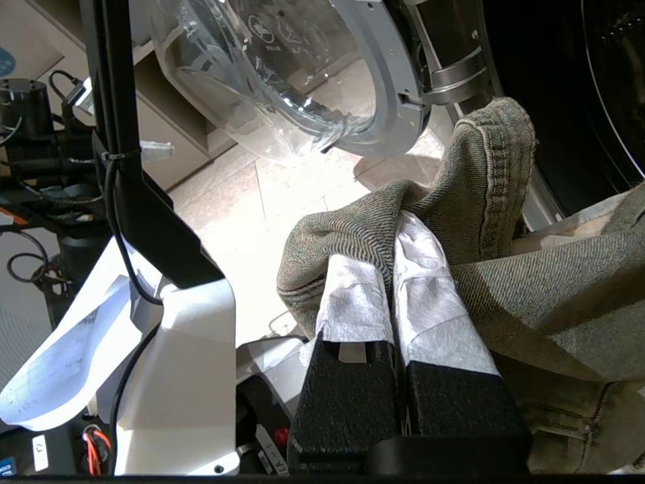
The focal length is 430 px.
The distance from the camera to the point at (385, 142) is 73.1 centimetres.
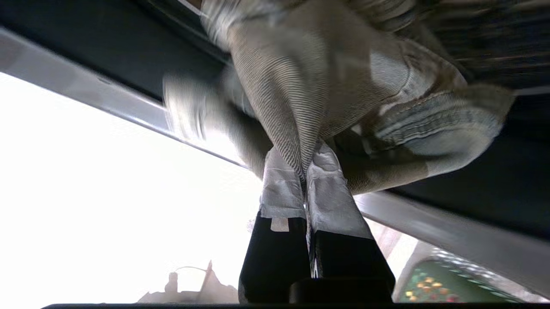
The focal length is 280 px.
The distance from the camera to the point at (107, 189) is 71.0 centimetres.
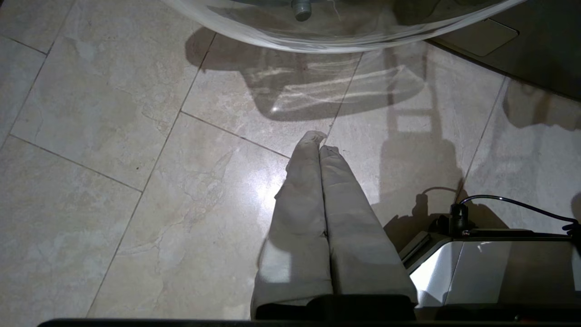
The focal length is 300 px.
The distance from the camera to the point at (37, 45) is 72.7 centimetres.
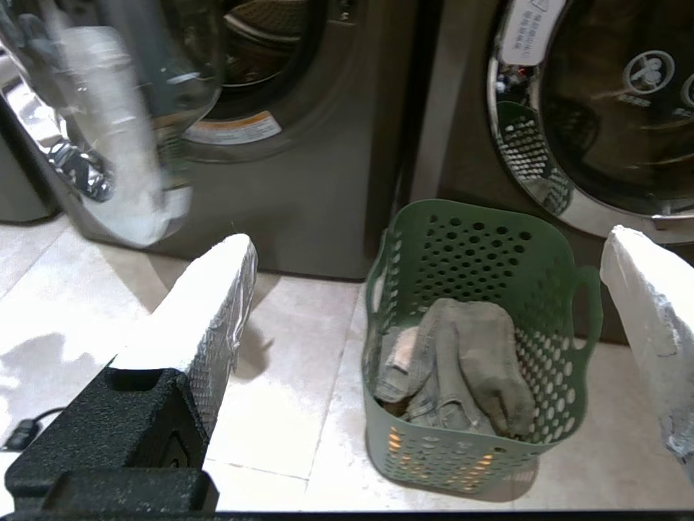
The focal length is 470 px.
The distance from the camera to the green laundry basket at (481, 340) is 76.2 centimetres.
